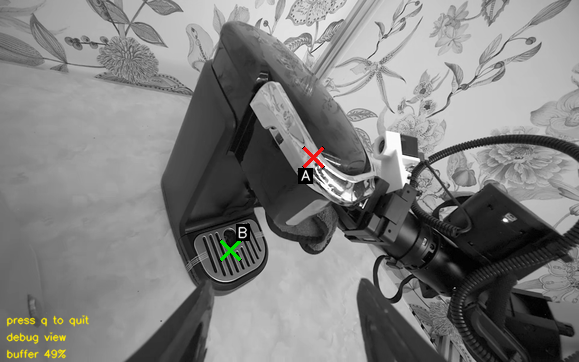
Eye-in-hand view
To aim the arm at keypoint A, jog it 0.015 meters right and 0.043 meters up.
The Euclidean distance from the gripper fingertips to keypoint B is 0.198 meters.
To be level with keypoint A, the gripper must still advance 0.050 meters.
